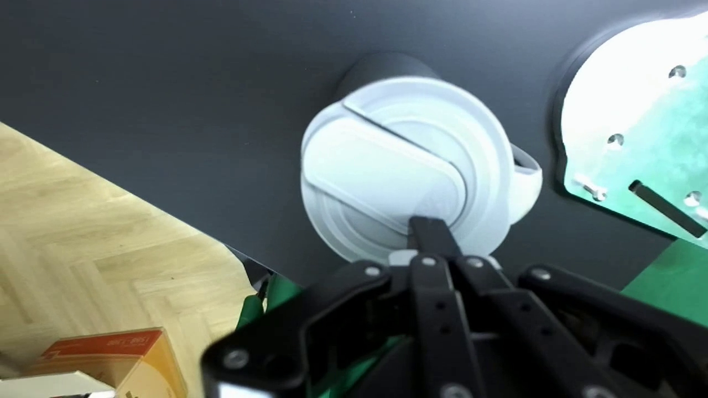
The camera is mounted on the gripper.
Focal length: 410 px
Q: How far does the camera sit from the light grey lid at 481,137? No need to be exact.
A: Around 6 in.
